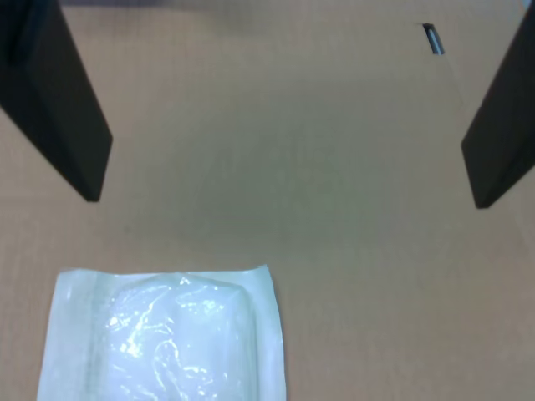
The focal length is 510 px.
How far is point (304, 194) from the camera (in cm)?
24.8
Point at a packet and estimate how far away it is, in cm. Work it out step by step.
Location: (163, 334)
Edge pixels: (47, 333), (281, 333)
Size in the image = 281 - 47 = 234 px
True size ≈ 8.9 cm
Depth = focal length * true size / size in the image = 510 * 8.9 / 234 = 19.4 cm
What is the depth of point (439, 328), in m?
0.220
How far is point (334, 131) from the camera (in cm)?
27.1
